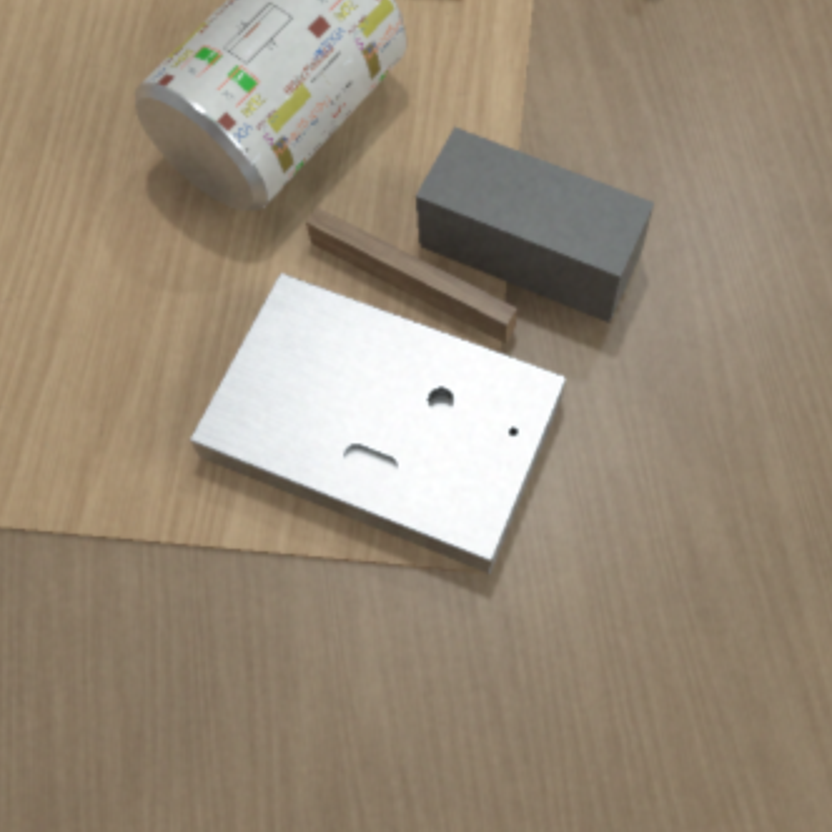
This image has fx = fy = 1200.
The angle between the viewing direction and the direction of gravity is 22°.
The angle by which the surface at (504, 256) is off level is 90°.
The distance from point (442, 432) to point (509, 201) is 0.10 m.
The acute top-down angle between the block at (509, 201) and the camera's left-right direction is 26°.
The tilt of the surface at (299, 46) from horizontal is 31°.
